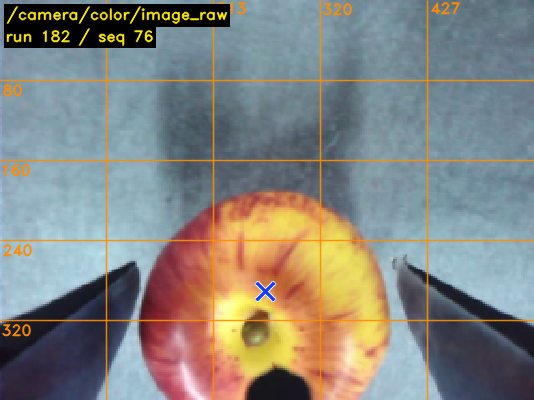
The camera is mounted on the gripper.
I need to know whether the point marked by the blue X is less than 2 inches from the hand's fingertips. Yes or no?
yes
